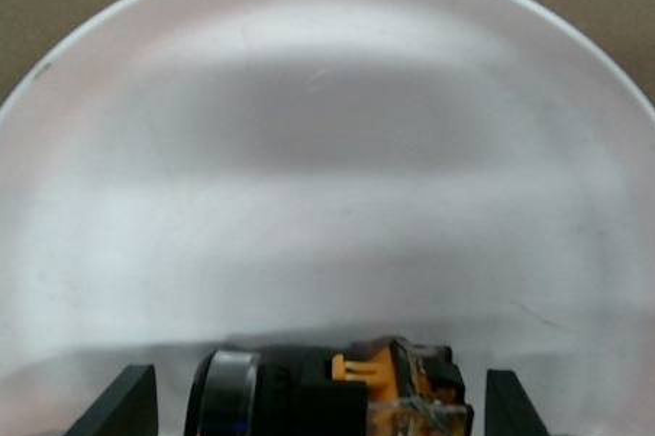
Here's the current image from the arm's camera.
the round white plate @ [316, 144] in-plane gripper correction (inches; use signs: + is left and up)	(0.0, 2.8)
